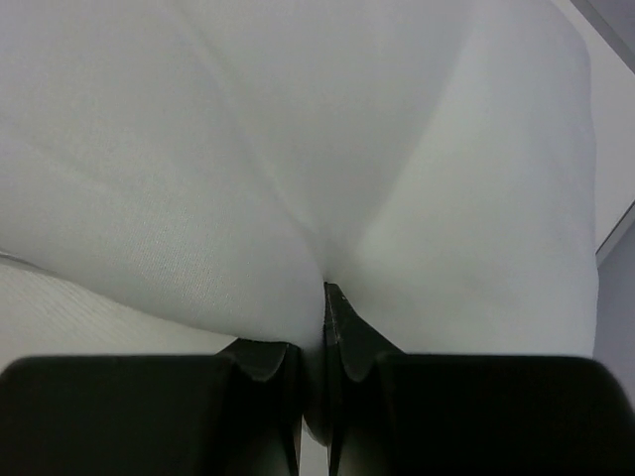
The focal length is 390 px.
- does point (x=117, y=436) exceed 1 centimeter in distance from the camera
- Yes.
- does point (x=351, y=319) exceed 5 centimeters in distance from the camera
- Yes.
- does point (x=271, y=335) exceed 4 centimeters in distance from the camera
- Yes.
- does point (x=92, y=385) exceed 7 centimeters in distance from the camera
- No.
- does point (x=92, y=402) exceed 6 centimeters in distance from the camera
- No.
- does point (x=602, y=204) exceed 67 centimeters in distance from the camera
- No.
